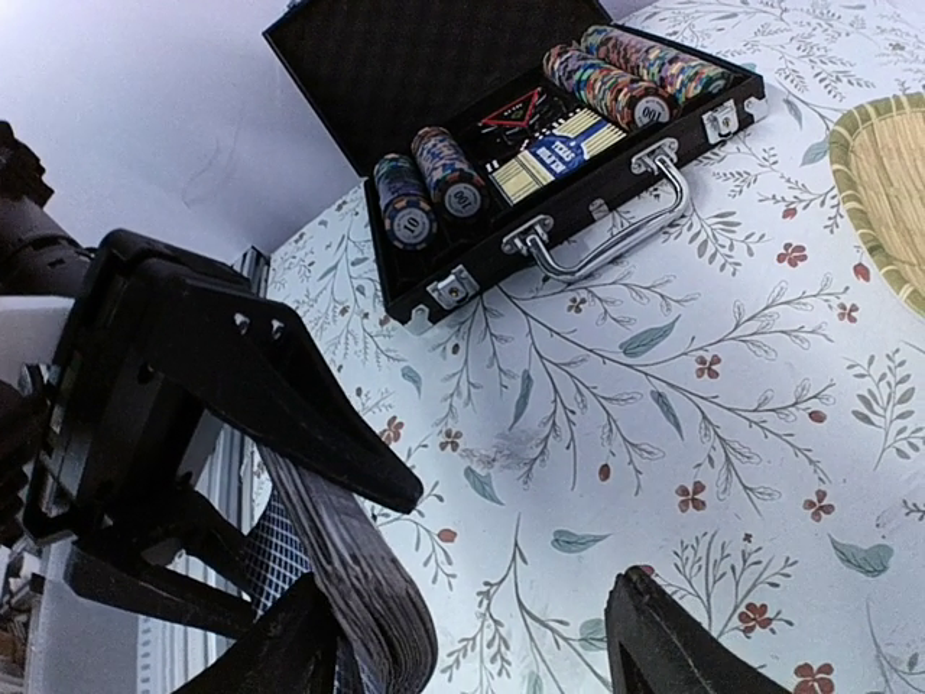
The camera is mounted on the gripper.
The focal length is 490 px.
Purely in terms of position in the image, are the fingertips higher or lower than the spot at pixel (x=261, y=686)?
The fingertips are higher in the image.
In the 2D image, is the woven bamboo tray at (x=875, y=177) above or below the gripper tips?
The woven bamboo tray at (x=875, y=177) appears above the gripper tips in the 2D image.
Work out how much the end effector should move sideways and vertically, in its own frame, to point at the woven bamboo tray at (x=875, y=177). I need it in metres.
The in-plane displacement from the gripper axis to the woven bamboo tray at (x=875, y=177) amounts to 0.212 m right and 0.087 m up.
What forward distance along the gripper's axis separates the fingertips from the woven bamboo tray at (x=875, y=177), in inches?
The gripper's remaining advance to be level with the woven bamboo tray at (x=875, y=177) is 5.5 in.
